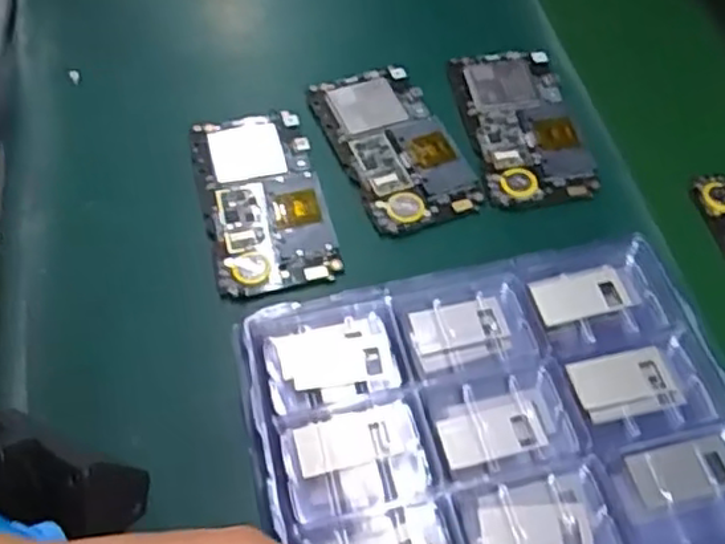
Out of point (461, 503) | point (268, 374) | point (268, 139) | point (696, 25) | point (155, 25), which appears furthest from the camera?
point (696, 25)

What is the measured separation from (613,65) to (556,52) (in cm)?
58.9

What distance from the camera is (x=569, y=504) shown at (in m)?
0.318

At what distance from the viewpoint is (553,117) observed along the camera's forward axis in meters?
0.489

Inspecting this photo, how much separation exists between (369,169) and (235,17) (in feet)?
0.568

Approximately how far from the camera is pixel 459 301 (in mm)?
377

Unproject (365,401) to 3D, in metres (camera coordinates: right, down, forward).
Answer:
(0.001, 0.056, 0.342)

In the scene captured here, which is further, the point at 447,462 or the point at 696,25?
the point at 696,25

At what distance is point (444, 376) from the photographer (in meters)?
0.355

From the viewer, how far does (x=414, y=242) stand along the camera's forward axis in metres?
0.443

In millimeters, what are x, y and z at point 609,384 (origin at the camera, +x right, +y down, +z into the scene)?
(109, 49, 347)

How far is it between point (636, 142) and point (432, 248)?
2.485ft

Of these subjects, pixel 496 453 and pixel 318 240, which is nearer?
pixel 496 453

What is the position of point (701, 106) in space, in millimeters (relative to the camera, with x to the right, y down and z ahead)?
(444, -216, 1028)

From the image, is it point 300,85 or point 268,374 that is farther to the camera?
point 300,85

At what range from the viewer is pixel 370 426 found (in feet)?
1.121

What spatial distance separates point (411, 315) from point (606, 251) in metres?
0.101

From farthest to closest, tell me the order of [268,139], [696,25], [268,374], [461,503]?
[696,25] → [268,139] → [268,374] → [461,503]

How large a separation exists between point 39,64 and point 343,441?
33.9cm

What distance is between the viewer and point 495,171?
1.531 feet

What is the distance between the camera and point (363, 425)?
342 mm

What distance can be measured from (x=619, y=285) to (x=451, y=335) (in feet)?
0.282

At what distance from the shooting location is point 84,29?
21.56 inches
